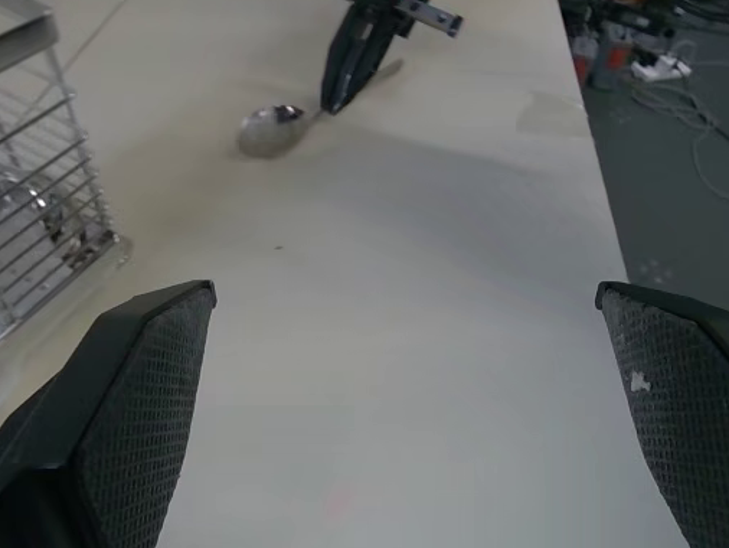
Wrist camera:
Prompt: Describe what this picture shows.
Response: Two dark, textured gripper fingers frame a pale tabletop with a metal spoon near a black gripper-like device, a wire basket at the left, and a floor with cables at the upper right.

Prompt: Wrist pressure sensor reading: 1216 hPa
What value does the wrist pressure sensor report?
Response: The wrist pressure sensor reports 1216 hPa.

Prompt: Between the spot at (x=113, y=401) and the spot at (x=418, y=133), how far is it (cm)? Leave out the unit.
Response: 35.0

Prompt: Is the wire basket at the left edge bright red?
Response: No, the wire basket is silver-coloured metal.

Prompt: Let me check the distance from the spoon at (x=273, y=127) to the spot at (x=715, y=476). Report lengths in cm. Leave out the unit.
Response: 33.9

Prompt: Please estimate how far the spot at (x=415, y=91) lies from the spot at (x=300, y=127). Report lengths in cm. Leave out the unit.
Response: 10.0

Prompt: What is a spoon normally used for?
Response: A spoon is normally used for eating, stirring or serving food.

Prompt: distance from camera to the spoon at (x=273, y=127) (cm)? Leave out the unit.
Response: 37.1

